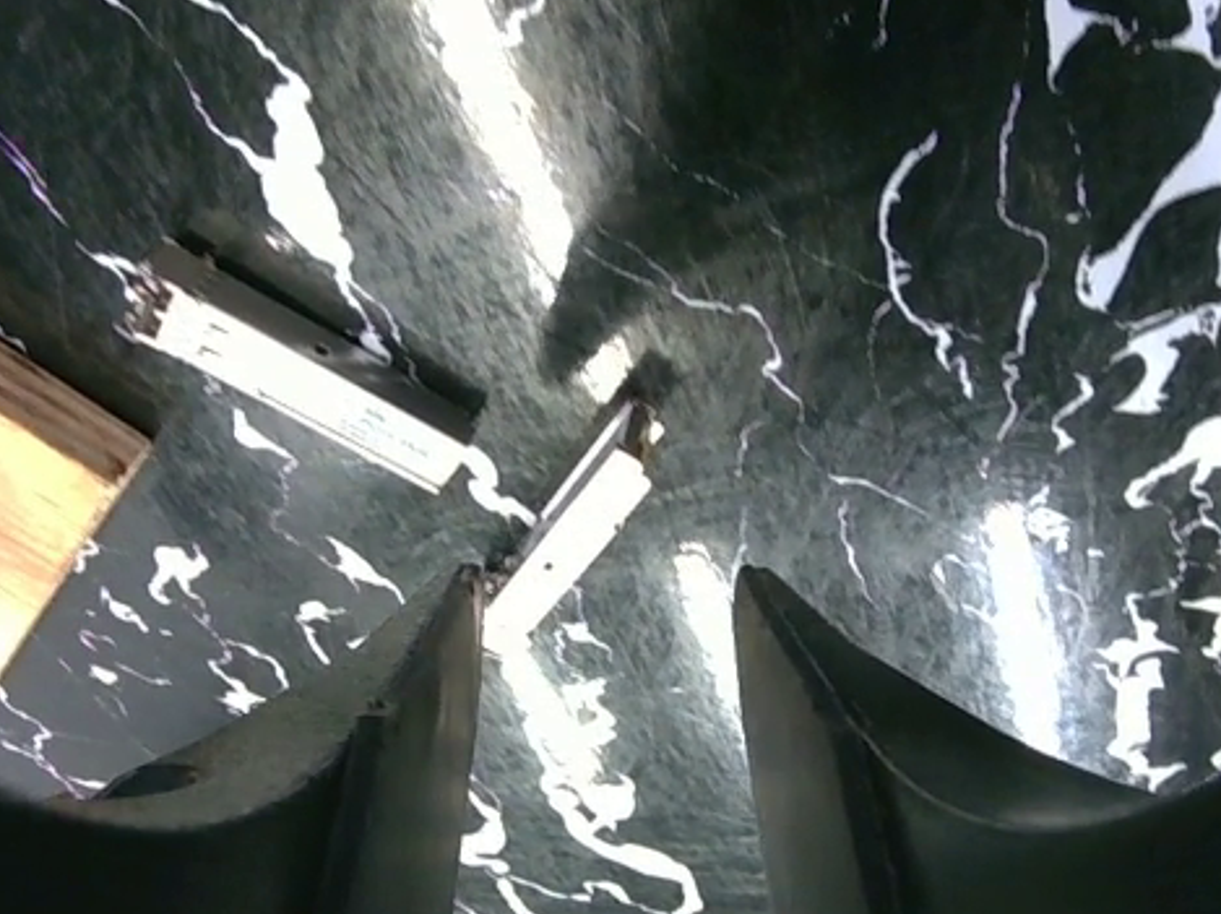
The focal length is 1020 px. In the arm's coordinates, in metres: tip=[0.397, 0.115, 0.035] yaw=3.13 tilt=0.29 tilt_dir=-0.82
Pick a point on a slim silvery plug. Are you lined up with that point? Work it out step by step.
Slim silvery plug: at (574, 514)
Spot straight below the gripper: (630, 512)
Error right in the image ≈ -0.009 m
Error up in the image ≈ -0.002 m
Image right, in the arm's axes = (cos(yaw), sin(yaw)) = (cos(3.13), sin(3.13)) = (-1.000, 0.012)
Image up, in the arm's axes = (-sin(yaw), cos(yaw)) = (-0.012, -1.000)
Move = error right * image right + error up * image up = -0.009 * (-1.000, 0.012) + (-0.002) * (-0.012, -1.000) = (0.009, 0.002) m
Goal = tip + move = (0.397, 0.115) + (0.009, 0.002) = (0.406, 0.117) m
Length of the move = sqrt(0.009^2 + 0.002^2) = 0.009 m
Lined up (within 0.02 m)? 0.009 < 0.02, so yes
